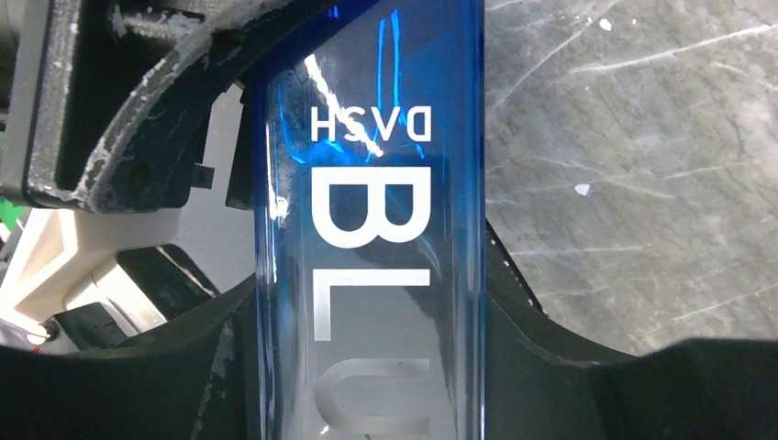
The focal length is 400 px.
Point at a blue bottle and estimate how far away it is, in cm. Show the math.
Location: (368, 84)
Edges: (257, 221), (484, 219)
Span in pixels = √((484 − 257)² + (221 − 219)²) = 227 px
Actual span ≈ 5.6 cm
Distance = focal length × actual span ÷ span in pixels = 400 × 5.6 ÷ 227 = 9.9 cm
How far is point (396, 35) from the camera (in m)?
0.094
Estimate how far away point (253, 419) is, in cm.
9.0
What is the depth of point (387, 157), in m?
0.095
